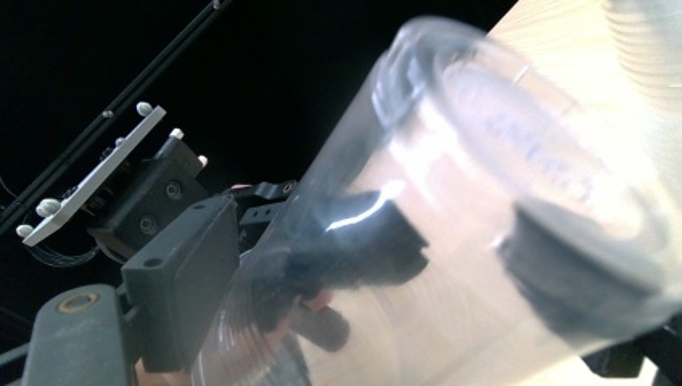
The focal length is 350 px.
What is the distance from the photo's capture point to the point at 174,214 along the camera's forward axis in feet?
0.521

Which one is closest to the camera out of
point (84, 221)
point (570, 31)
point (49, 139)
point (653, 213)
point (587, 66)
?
point (84, 221)

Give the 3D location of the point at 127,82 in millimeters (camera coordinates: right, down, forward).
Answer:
(-640, -330, 1045)

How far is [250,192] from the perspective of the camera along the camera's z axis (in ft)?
0.572

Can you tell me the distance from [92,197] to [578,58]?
1.345 feet

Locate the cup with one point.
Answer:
[484, 200]

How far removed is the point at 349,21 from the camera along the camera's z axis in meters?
1.096

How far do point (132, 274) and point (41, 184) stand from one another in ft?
4.174

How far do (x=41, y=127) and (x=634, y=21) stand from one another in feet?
4.295

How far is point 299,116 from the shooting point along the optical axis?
1163 millimetres

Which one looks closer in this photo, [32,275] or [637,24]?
[637,24]

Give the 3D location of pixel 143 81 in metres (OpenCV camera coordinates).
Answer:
(-0.593, -0.336, 1.048)

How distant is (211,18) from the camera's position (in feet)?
3.411

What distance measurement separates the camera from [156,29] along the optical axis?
1033 mm

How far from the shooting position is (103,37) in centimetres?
100.0

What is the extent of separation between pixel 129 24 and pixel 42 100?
0.325 meters

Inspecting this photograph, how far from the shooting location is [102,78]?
1.023 metres

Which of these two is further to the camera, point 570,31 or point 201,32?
point 201,32
